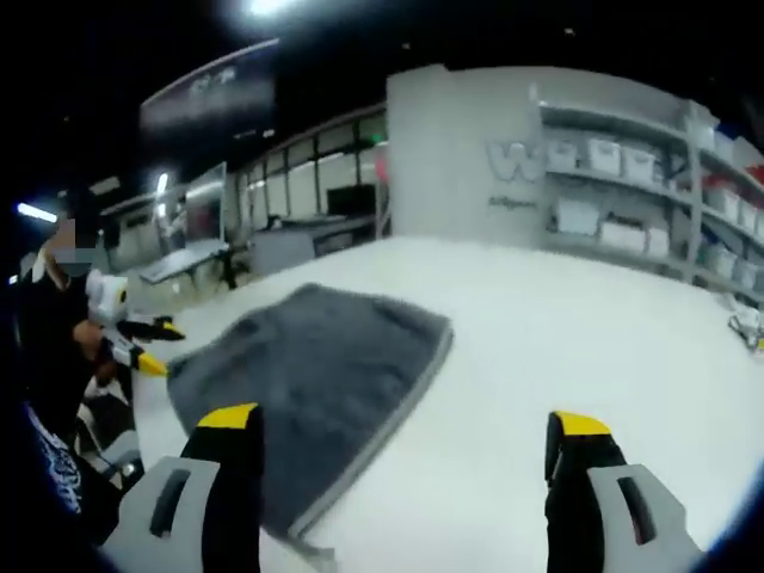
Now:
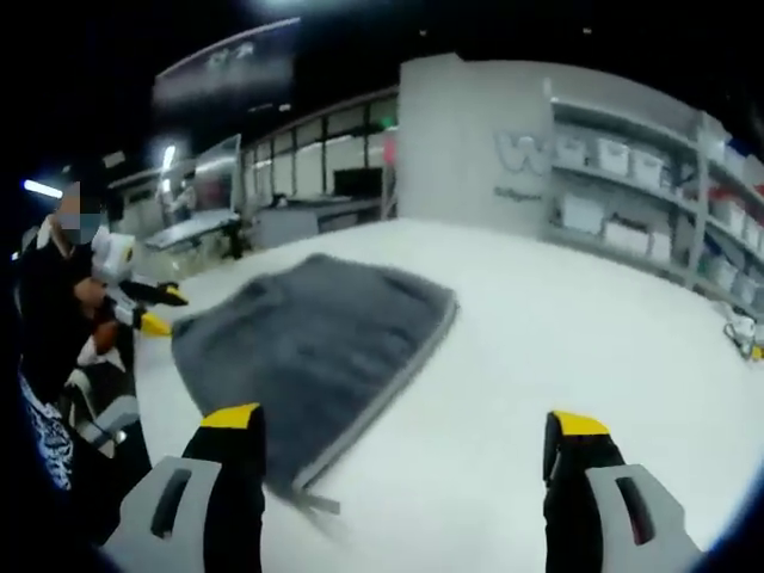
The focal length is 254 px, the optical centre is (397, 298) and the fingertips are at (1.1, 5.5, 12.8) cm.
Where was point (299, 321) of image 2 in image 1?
[291, 359]
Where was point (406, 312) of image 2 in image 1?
[399, 346]
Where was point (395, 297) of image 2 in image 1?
[388, 330]
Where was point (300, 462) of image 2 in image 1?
[295, 510]
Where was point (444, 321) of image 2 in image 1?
[439, 353]
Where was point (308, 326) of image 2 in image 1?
[301, 364]
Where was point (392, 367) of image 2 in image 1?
[385, 407]
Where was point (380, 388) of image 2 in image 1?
[373, 432]
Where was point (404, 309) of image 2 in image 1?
[396, 343]
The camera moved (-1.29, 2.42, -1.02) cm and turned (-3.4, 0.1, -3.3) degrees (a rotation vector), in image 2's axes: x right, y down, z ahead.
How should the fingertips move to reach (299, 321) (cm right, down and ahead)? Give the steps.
Same point in image 1: (291, 359)
Lens distortion: too large to triangulate
Depth ≈ 31.8 cm
Right of the camera ≈ -13.1 cm
Down from the camera ≈ 3.1 cm
From the fingertips = (right, down, depth) − fingertips = (-13.1, 3.1, 31.8) − (1.1, 5.5, 12.8) = (-14.2, -2.4, 19.0) cm
Between the fingers? no
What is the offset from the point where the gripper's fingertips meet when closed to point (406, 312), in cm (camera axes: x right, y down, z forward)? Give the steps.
Same point in image 1: (399, 346)
Lens distortion: small
Without the rotation = (399, 346) rotated by (3.4, -0.1, 3.3) degrees = (396, 331)
Parallax in y = 331 − 312 = 19 px
Pixels from centre = 331 − 298 = 33 px
Depth = (focal length × move down − pixels from centre × move ahead) / parallax = (254 × 2.42 − 33 × (-1.02)) / 19 = (614.68 − (-33.66)) / 19 = 648.34 / 19 = 34.1 cm
Right of the camera = (x − centre x) × depth / focal length = (406 − 397) × 34.1 / 254 = 1.2 cm
Down from the camera = (y − centre y) × depth / focal length = (312 − 298) × 34.1 / 254 = 1.9 cm
From the fingertips = (right, down, depth) − fingertips = (1.2, 1.9, 34.1) − (1.1, 5.5, 12.8) = (0.1, -3.6, 21.3) cm
Between the fingers? no
